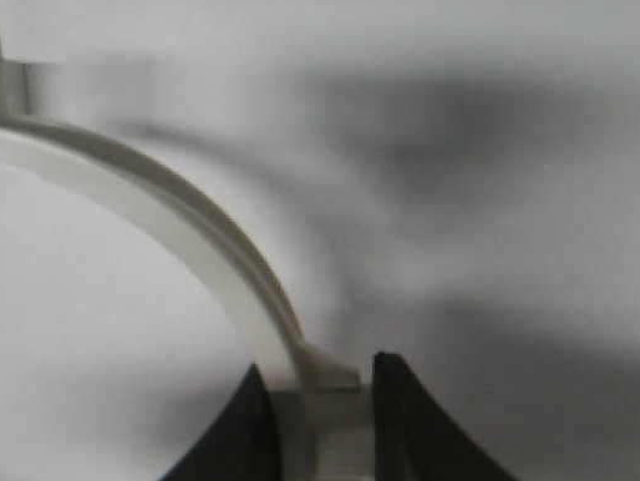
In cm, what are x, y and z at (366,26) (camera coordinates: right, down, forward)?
(1.1, -5.1, 14.7)

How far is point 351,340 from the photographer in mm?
158

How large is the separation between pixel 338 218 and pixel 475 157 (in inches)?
1.45

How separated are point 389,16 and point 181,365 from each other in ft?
0.334

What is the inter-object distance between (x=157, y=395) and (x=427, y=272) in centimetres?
7.8

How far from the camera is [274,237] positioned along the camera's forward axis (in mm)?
154

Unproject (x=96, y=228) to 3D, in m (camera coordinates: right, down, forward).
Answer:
(-0.056, -0.003, 0.155)

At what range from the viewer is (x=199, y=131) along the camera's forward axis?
5.93 inches

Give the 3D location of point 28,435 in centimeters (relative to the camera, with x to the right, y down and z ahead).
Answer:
(-7.7, 5.2, 16.4)

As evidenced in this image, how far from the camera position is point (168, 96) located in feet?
0.490

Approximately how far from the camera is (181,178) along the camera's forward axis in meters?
0.108

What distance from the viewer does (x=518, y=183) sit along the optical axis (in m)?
0.151

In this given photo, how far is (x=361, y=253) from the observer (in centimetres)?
15.5

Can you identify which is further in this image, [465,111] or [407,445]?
[465,111]

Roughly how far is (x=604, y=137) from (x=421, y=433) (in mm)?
101

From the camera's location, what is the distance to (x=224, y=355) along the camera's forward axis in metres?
0.160

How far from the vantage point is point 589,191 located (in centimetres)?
15.1

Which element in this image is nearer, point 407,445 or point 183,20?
point 407,445

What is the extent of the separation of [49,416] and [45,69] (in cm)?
8.9

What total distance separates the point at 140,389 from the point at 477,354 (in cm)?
8.8

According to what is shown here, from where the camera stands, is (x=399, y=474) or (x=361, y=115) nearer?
(x=399, y=474)
